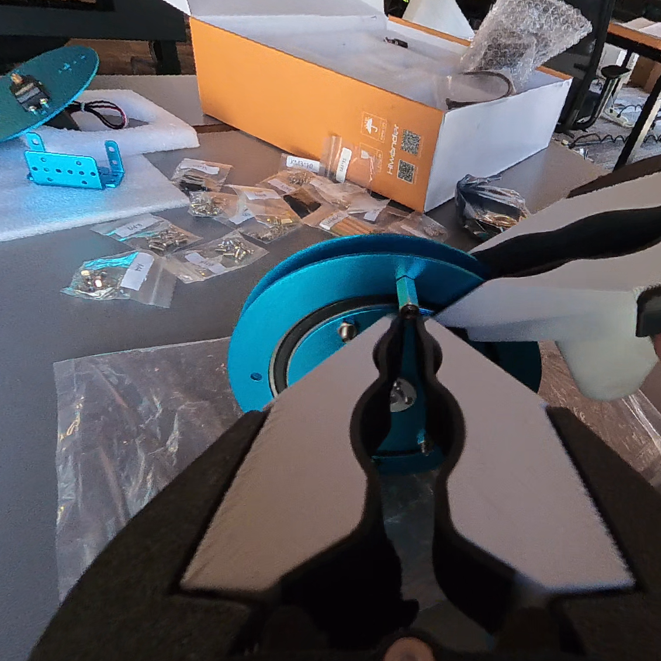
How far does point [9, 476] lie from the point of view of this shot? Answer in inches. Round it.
about 9 in
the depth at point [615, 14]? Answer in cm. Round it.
about 228 cm
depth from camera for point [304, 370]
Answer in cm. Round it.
about 17 cm
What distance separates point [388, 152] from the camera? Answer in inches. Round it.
about 16 in
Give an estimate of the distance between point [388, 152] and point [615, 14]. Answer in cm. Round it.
about 275 cm
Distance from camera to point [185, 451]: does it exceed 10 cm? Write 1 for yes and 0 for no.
1
